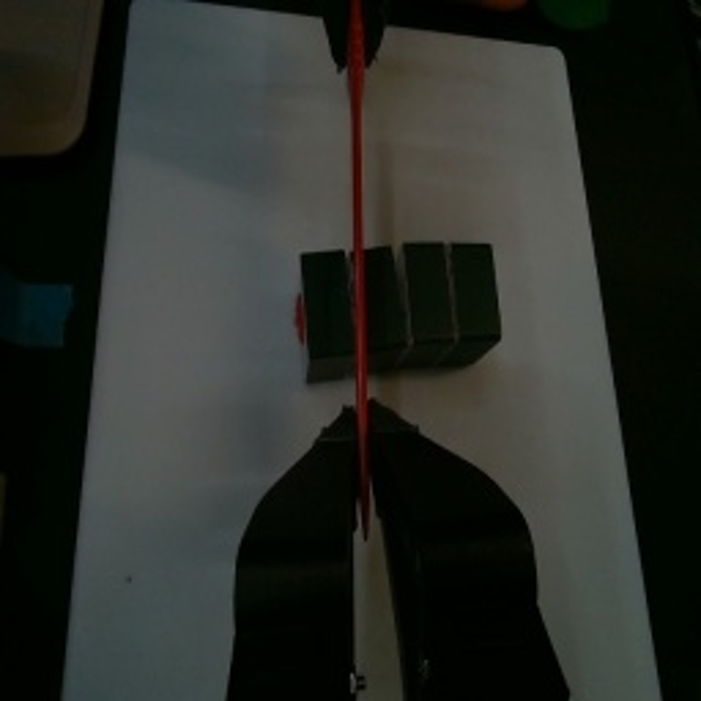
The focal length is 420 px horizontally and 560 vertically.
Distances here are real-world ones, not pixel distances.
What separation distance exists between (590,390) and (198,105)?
22.2cm

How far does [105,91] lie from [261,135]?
7.7cm

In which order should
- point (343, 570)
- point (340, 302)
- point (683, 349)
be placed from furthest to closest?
point (683, 349)
point (340, 302)
point (343, 570)

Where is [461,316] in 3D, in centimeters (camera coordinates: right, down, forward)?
(4.4, -1.2, 17.0)

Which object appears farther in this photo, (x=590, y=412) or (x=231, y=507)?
(x=590, y=412)

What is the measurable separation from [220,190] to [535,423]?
17.3 cm

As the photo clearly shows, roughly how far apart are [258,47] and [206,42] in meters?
0.026

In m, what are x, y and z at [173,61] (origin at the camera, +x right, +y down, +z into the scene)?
(-0.089, -0.112, 0.211)

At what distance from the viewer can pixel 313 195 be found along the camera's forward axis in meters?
0.208

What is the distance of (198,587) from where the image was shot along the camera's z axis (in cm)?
17.1

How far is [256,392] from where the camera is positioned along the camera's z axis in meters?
0.187

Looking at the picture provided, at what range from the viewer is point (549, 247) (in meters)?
0.221

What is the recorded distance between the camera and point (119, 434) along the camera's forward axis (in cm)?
17.7

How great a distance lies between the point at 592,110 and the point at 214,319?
0.746ft

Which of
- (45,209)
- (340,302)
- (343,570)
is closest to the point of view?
(343,570)

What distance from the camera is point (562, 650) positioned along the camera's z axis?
18.6cm

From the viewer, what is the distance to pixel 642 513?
202 millimetres

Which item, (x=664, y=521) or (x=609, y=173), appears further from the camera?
(x=609, y=173)

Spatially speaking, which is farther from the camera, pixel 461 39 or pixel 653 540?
pixel 461 39

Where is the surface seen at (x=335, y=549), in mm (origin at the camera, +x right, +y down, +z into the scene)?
(-3, 25, 72)

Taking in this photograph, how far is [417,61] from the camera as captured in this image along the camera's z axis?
0.230m

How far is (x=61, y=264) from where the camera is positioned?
187mm

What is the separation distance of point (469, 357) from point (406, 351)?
33mm
